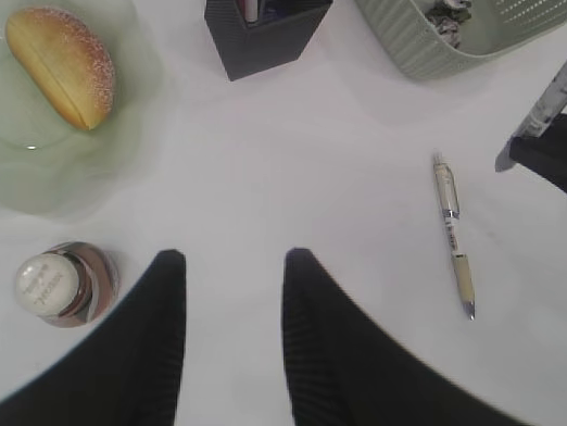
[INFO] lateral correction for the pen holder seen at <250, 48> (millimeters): 15 right
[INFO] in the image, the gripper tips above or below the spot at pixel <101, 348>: above
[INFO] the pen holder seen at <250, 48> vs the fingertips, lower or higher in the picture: higher
